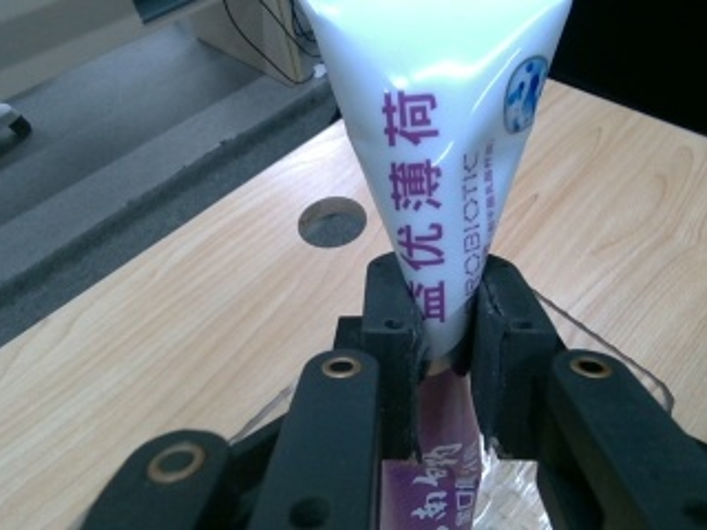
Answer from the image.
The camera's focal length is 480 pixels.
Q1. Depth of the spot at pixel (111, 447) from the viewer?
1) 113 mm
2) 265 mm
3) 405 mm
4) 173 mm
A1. 2

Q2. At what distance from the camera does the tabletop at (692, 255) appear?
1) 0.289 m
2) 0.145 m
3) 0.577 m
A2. 1

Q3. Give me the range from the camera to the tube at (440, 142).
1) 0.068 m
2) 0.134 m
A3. 1

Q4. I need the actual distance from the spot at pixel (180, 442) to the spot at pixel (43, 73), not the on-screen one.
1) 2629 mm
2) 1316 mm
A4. 2

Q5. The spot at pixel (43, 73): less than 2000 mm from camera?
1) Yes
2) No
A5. 1

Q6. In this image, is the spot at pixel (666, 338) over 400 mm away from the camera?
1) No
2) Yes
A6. 1

